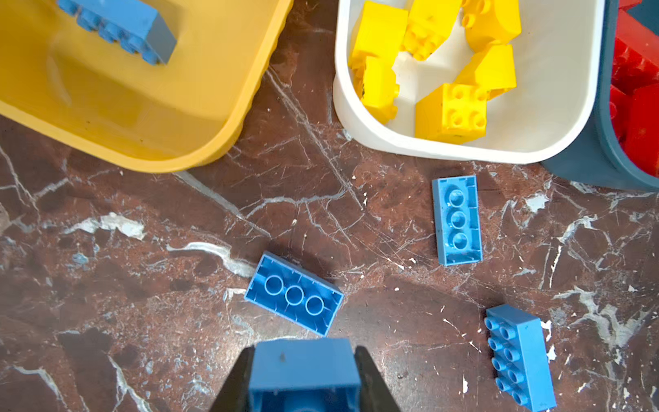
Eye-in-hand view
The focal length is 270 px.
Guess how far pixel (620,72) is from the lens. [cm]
approx. 24.4 cm

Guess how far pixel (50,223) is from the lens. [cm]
approx. 17.9 cm

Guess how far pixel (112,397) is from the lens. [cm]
approx. 18.7 cm

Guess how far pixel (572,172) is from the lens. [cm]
approx. 22.9 cm

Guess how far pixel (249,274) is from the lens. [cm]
approx. 20.7 cm

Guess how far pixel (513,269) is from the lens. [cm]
approx. 25.0 cm

